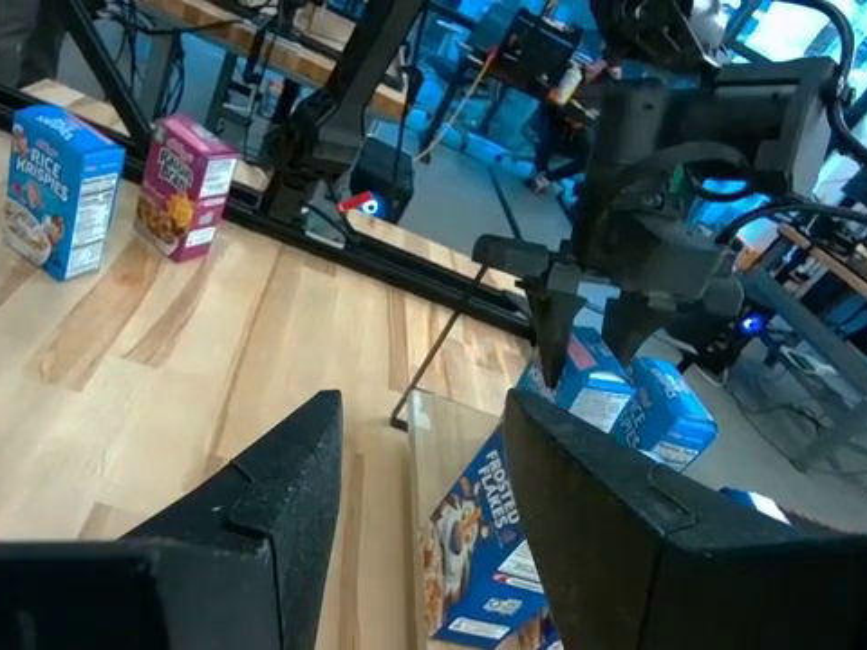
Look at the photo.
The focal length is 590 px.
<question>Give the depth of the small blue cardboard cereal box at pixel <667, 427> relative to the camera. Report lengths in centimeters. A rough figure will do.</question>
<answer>41</answer>
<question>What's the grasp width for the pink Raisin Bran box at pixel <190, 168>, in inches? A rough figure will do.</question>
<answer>3</answer>
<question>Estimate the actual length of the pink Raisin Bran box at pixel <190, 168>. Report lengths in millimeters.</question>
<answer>126</answer>
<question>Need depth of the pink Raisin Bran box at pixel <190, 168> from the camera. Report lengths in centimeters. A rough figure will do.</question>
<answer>54</answer>
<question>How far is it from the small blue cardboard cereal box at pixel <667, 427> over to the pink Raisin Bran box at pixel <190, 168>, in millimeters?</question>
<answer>451</answer>
